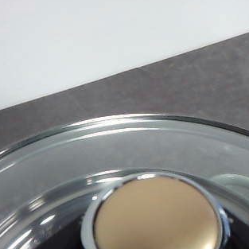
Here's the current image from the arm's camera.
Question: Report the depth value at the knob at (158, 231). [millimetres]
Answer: 95 millimetres.

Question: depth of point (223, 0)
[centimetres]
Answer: 77.2 centimetres.

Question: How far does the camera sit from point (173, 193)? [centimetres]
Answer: 10.6 centimetres.

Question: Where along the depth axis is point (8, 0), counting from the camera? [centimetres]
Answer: 57.9 centimetres.

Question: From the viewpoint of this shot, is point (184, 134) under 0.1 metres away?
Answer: No.

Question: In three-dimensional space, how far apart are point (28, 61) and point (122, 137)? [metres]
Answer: 0.487 metres.

